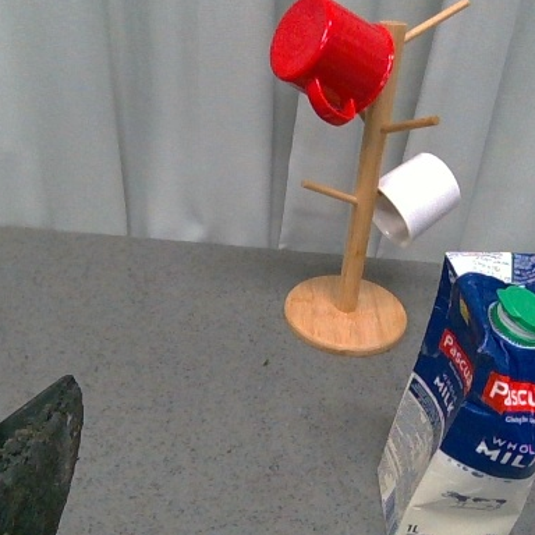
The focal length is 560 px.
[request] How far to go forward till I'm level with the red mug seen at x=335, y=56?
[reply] Roughly 35.4 centimeters.
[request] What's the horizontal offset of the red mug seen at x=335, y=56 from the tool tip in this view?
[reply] 4.6 centimeters to the right, more or less.
